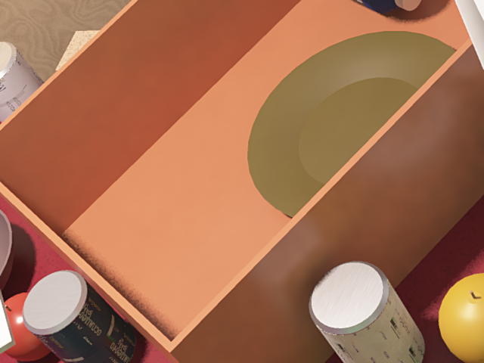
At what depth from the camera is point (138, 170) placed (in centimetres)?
141.5

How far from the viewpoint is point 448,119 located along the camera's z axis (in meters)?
1.104

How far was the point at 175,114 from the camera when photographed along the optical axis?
143.1 centimetres

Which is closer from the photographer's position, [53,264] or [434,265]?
[434,265]

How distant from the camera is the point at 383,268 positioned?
1.141 metres

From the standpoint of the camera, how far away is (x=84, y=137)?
4.476 feet

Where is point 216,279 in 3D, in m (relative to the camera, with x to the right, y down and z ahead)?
(-0.027, 0.103, 1.265)

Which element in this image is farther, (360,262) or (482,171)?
(482,171)

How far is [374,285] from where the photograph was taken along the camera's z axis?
104.1 cm

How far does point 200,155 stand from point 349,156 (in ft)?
0.626

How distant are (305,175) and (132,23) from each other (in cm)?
25.7

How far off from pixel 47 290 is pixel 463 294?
419 mm

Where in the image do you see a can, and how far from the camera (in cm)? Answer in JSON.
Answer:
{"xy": [77, 321], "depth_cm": 117.6}

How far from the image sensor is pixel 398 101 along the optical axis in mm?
1300

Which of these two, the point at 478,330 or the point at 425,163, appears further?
the point at 425,163

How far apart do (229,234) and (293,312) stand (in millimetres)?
222

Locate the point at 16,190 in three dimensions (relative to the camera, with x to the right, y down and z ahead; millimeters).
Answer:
(-250, 10, 1339)

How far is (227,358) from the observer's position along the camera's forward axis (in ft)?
3.483
